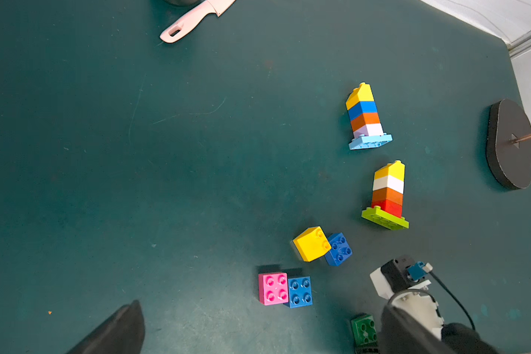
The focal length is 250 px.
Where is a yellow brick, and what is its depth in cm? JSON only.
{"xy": [312, 243], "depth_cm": 32.1}
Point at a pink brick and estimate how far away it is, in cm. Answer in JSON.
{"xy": [272, 282], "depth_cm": 30.1}
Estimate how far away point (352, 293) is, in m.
0.352
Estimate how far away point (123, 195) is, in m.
0.281
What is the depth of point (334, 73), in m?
0.430
